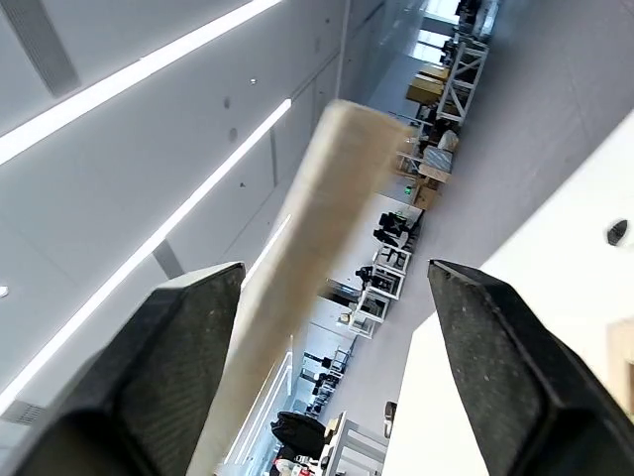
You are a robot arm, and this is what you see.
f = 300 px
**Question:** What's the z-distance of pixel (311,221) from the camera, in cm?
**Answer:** 9.8 centimeters

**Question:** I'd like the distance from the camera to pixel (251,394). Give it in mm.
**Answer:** 102 millimeters

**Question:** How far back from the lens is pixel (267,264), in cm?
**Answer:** 9.9 centimeters

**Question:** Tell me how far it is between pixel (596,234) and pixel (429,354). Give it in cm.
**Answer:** 50.8 centimeters

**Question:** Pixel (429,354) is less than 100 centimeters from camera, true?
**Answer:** yes

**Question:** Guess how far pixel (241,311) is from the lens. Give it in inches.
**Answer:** 3.9 inches

